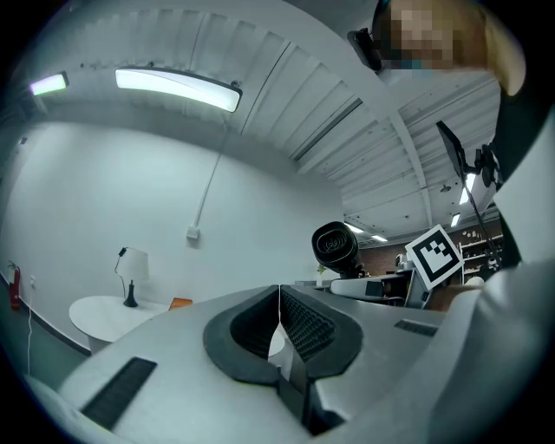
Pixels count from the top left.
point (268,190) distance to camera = 1.40 m.
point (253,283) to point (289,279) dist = 0.38 m.
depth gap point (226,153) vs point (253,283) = 0.18 m.
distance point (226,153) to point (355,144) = 1.55 m.
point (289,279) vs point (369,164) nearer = Point (289,279).
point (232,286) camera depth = 0.97 m.
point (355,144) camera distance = 1.37 m.
